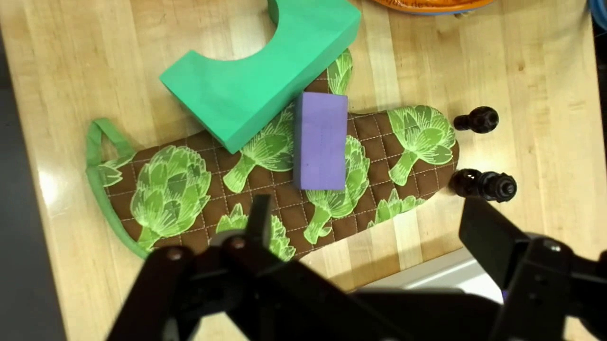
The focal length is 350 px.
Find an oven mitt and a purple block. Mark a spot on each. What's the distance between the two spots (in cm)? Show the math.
Oven mitt: at (176, 188), depth ~ 28.8 cm
Purple block: at (321, 108), depth ~ 27.5 cm
Gap across the image ~ 13.6 cm
Depth gap = 28.8 - 27.5 = 1.3 cm
Total distance = sqrt(gap across the image**2 + depth gap**2) = sqrt(13.6**2 + 1.3**2) = 13.7 cm
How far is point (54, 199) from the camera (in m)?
0.29
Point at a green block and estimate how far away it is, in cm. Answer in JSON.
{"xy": [234, 93], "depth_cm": 26.6}
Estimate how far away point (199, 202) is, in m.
0.29
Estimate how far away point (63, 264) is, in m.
0.29
